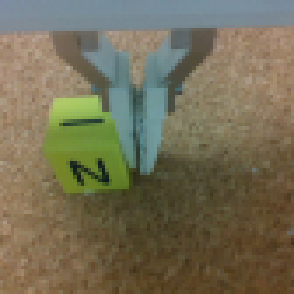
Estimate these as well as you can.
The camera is 0.16 m above the table.
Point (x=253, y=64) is 0.00 m above the table.
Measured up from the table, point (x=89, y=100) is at 0.04 m.
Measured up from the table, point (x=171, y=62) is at 0.07 m.
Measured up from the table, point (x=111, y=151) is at 0.04 m.
